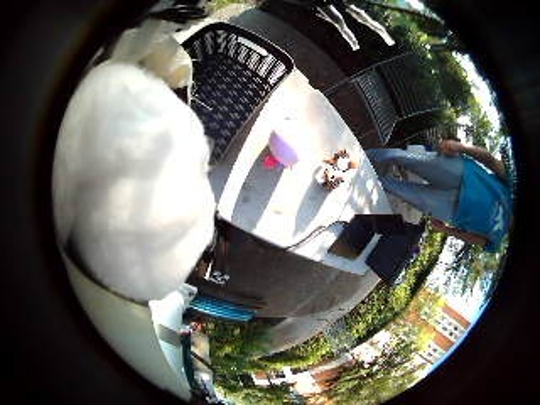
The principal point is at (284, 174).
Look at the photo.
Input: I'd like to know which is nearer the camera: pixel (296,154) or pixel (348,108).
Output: pixel (296,154)
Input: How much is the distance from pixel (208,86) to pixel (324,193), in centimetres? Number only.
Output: 56.4
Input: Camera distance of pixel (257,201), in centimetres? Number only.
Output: 43.2
